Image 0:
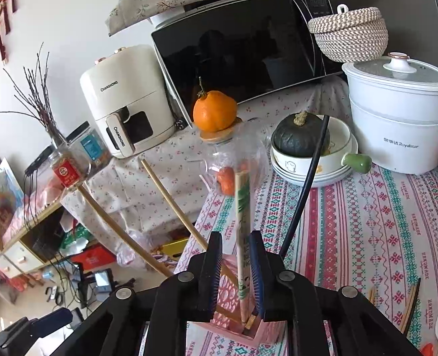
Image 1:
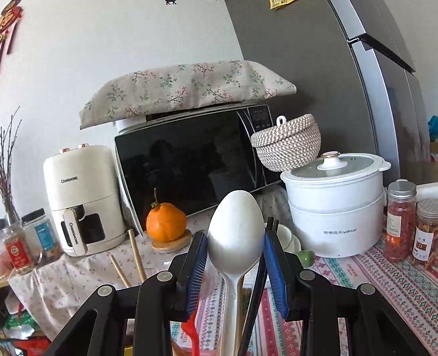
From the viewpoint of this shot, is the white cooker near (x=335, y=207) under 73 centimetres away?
Yep

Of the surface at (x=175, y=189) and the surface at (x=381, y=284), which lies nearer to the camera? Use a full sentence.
For the surface at (x=175, y=189) versus the surface at (x=381, y=284), closer to the camera is the surface at (x=381, y=284).

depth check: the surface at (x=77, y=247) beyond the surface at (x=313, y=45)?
Nope

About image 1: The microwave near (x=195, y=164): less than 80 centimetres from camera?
Yep

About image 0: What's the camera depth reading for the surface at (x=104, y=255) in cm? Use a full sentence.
Measured from the camera, the surface at (x=104, y=255) is 80.0 centimetres away.

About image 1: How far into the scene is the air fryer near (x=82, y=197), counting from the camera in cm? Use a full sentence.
The air fryer near (x=82, y=197) lies at roughly 44.8 centimetres from the camera.

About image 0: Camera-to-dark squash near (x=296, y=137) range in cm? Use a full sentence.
The distance between the lens and the dark squash near (x=296, y=137) is 30.7 centimetres.

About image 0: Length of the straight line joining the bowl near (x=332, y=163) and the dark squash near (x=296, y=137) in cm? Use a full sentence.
Going straight from the bowl near (x=332, y=163) to the dark squash near (x=296, y=137) covers 7.1 centimetres.

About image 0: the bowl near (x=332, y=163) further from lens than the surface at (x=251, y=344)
Yep

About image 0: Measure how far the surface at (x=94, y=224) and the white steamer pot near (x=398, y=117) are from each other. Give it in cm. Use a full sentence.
As the crow flies, the surface at (x=94, y=224) to the white steamer pot near (x=398, y=117) is 85.2 centimetres.

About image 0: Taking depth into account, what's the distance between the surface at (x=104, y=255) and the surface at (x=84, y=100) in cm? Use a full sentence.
The surface at (x=104, y=255) and the surface at (x=84, y=100) are 67.0 centimetres apart.

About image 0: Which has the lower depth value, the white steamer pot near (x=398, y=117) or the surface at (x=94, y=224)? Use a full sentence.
In the comparison between the white steamer pot near (x=398, y=117) and the surface at (x=94, y=224), the closer to the camera is the white steamer pot near (x=398, y=117).

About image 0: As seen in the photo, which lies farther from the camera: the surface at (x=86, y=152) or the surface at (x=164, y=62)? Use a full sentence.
Comparing the surface at (x=164, y=62) and the surface at (x=86, y=152), the more distant object is the surface at (x=86, y=152).

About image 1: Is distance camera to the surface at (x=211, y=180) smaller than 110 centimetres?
Yep

